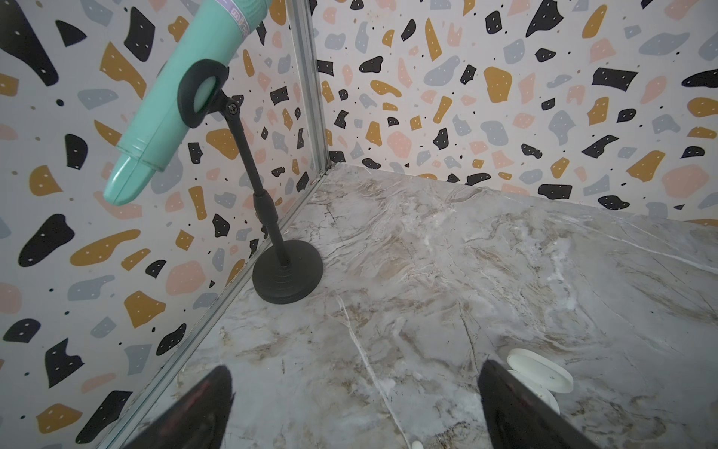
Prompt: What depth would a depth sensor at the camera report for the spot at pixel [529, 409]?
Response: The depth is 6.8 cm.

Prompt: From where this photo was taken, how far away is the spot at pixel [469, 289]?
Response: About 37.7 cm.

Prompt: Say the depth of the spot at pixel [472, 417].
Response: It's roughly 27.6 cm from the lens.

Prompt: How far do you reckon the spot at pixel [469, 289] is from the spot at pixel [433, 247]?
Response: My estimate is 8.6 cm.

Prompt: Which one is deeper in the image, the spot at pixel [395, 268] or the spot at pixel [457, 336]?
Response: The spot at pixel [395, 268] is the more distant one.

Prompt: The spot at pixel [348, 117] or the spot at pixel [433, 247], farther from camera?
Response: The spot at pixel [348, 117] is deeper.

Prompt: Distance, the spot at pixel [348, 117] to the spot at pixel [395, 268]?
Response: My estimate is 34.9 cm.

